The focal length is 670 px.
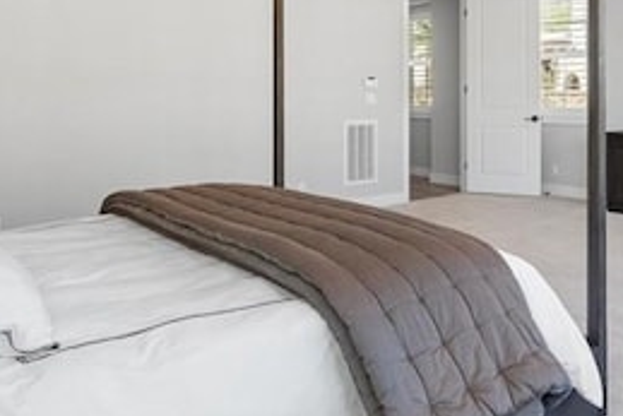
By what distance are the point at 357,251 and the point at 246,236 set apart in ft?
1.28

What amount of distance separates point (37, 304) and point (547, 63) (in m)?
5.88

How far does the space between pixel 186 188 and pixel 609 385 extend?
6.67ft

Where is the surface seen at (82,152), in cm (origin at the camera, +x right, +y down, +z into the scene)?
(-147, -42, 494)

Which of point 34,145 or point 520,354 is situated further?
point 34,145

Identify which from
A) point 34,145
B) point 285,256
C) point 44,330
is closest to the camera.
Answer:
point 44,330

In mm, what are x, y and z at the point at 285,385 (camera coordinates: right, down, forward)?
(-38, 382, 1631)

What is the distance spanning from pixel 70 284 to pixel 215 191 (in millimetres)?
1113

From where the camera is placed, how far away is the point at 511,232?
5142 mm

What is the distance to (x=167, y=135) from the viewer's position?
5.23 meters

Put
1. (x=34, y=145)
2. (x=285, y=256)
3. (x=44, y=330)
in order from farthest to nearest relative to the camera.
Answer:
(x=34, y=145) → (x=285, y=256) → (x=44, y=330)

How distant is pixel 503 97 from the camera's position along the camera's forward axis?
21.9 ft

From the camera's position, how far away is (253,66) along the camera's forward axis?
5.51 m

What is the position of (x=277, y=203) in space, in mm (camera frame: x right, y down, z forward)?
(-109, -34, 2797)

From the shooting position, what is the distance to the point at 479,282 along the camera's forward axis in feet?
6.34

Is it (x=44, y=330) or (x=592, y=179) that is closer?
(x=44, y=330)

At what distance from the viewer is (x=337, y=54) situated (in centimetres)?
604

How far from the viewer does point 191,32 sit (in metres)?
5.20

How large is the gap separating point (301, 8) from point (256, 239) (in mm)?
4035

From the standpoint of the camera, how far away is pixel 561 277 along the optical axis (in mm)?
3919

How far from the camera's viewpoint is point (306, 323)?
170 centimetres

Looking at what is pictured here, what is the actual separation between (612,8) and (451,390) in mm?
5505

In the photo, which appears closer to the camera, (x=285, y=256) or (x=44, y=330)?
(x=44, y=330)
